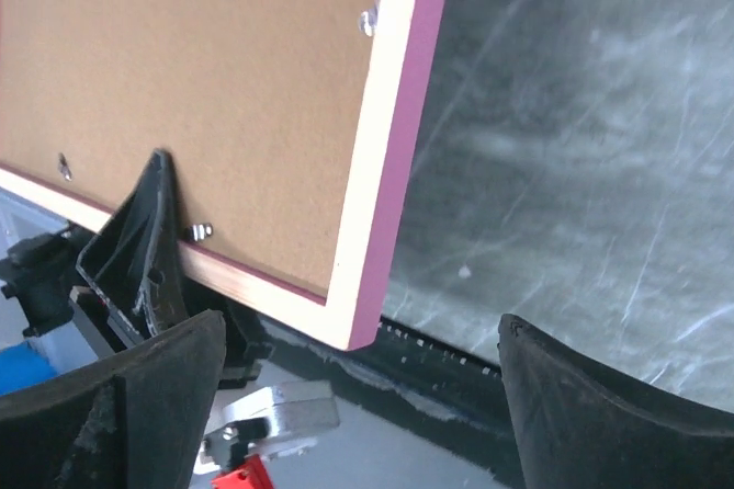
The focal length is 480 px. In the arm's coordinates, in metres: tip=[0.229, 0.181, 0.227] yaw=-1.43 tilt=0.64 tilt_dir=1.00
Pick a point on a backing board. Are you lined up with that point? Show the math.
Backing board: pixel (278, 98)
Where the gripper would land if lowered vertically: (531, 162)
Error right in the image ≈ -0.083 m
Error up in the image ≈ 0.053 m
Image right, in the arm's axes = (cos(yaw), sin(yaw)) = (cos(-1.43), sin(-1.43)) = (0.140, -0.990)
Image up, in the arm's axes = (-sin(yaw), cos(yaw)) = (0.990, 0.140)
Move = error right × image right + error up × image up = -0.083 × (0.140, -0.990) + 0.053 × (0.990, 0.140) = (0.041, 0.090) m
Goal = tip + move = (0.229, 0.181) + (0.041, 0.090) = (0.270, 0.271) m
Distance to move = √(0.041² + 0.090²) = 0.099 m
Lined up (within 0.02 m)? 0.099 ≥ 0.02, so no
